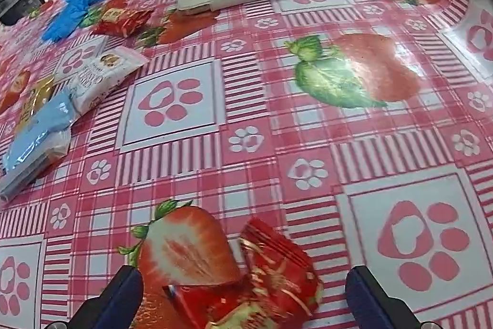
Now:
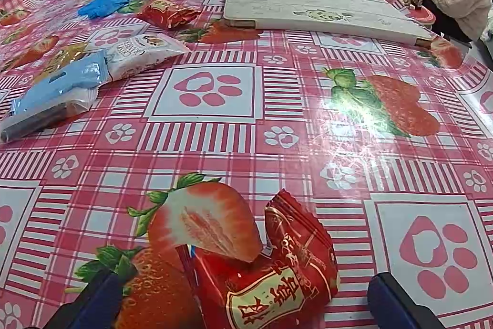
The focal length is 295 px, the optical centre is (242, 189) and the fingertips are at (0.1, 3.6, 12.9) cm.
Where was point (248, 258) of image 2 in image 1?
[226, 279]
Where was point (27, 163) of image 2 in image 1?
[29, 217]
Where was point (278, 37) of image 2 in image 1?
[236, 15]
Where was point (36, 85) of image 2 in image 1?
[18, 137]
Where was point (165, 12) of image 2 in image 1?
[117, 22]
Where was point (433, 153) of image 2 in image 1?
[414, 119]
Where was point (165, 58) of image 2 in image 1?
[125, 76]
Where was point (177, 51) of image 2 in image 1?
[135, 65]
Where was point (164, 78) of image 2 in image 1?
[128, 98]
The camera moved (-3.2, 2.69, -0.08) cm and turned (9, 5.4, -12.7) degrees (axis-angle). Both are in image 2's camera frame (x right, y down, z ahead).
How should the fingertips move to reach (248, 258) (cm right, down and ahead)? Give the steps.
In image 1: (226, 279)
Lens distortion: small
Without the rotation = (226, 279) rotated by (-9, -5.4, 12.7) degrees = (170, 324)
Parallax in x = 170 - 248 = -78 px
Pixels from centre = 170 - 242 = -72 px
Depth = (focal length · move right - pixels from centre · move ahead) / parallax = (295 · (-3.2) - (-72) · (-0.08)) / (-78) = (-944 - 5.76) / (-78) = -949.76 / (-78) = 12.2 cm
Right of the camera = (x - centre x) · depth / focal length = (248 - 242) · 12.2 / 295 = 0.2 cm
Down from the camera = (y - centre y) · depth / focal length = (258 - 189) · 12.2 / 295 = 2.9 cm
Offset = (right, down, depth) - fingertips = (0.2, 2.9, 12.2) - (0.1, 3.6, 12.9) = (0.1, -0.7, -0.7) cm
Between the fingers? yes
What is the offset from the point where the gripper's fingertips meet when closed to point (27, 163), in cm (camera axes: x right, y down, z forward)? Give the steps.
In image 1: (29, 217)
Lens distortion: too large to triangulate
Depth ≈ 15.4 cm
Right of the camera ≈ -14.0 cm
Down from the camera ≈ -1.7 cm
Offset = (right, down, depth) - fingertips = (-14.0, -1.7, 15.4) - (0.1, 3.6, 12.9) = (-14.1, -5.3, 2.5) cm
Between the fingers? no
